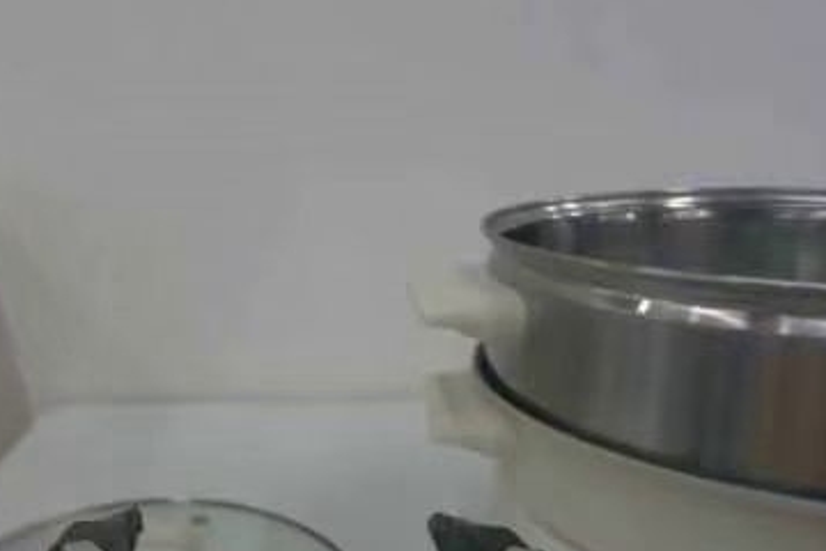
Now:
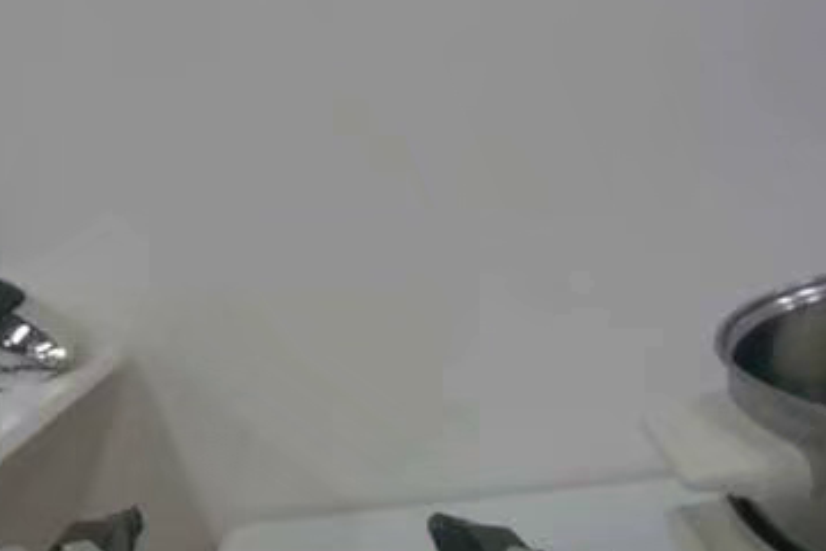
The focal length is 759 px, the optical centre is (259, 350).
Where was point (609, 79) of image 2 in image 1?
[460, 9]
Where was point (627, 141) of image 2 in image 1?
[468, 73]
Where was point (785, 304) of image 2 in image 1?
[552, 212]
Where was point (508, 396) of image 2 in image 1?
[330, 302]
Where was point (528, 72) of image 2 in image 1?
out of view
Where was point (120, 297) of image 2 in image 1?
out of view
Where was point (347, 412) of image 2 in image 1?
[178, 300]
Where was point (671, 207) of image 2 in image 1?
[497, 143]
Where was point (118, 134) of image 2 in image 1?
out of view
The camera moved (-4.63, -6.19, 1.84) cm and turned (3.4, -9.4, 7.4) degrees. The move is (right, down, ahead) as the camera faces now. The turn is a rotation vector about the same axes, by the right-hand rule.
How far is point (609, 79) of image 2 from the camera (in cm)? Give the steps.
Match in image 1: (460, 9)
Lens distortion: small
With the camera's turn undone = (460, 9) rotated by (-3.4, 9.4, -7.4) degrees = (548, 14)
Parallax in y = 14 - 79 = -65 px
Pixels from centre = 14 - 350 = -336 px
Depth = (focal length * move down - pixels from centre * move ahead) / parallax = (759 * (-6.19) - (-336) * 1.84) / (-65) = (-4698.21 - (-618.24)) / (-65) = -4079.97 / (-65) = 62.8 cm
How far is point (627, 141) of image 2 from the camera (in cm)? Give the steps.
Match in image 1: (468, 73)
Lens distortion: small
With the camera's turn undone = (468, 73) rotated by (-3.4, 9.4, -7.4) degrees = (566, 75)
Parallax in y = 75 - 141 = -66 px
Pixels from centre = 75 - 350 = -275 px
Depth = (focal length * move down - pixels from centre * move ahead) / parallax = (759 * (-6.19) - (-275) * 1.84) / (-66) = (-4698.21 - (-506)) / (-66) = -4192.21 / (-66) = 63.5 cm
